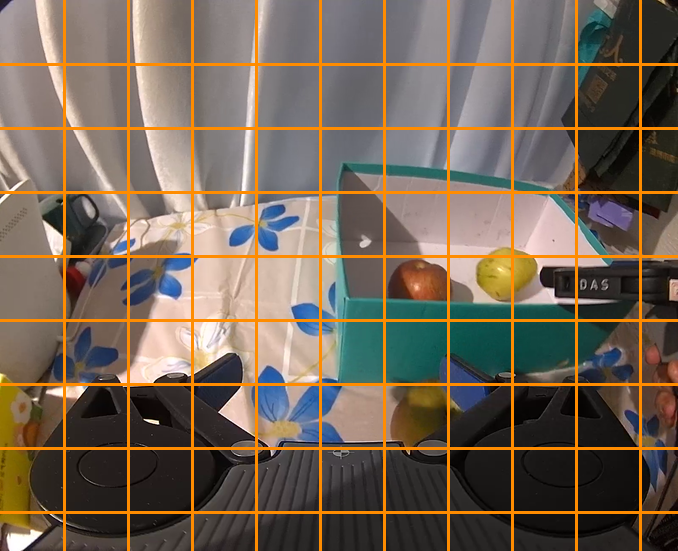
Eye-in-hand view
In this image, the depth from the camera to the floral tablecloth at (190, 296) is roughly 32.4cm.
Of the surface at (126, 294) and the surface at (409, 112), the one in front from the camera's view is the surface at (126, 294).
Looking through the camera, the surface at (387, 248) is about 39.9cm away.
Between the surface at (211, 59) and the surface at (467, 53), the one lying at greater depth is the surface at (467, 53).
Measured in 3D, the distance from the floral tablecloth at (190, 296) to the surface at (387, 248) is 24.6cm.
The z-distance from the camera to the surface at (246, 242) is 39.7cm.
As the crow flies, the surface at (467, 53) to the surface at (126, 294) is 58.2cm.
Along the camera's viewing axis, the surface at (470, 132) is 46.7cm out.
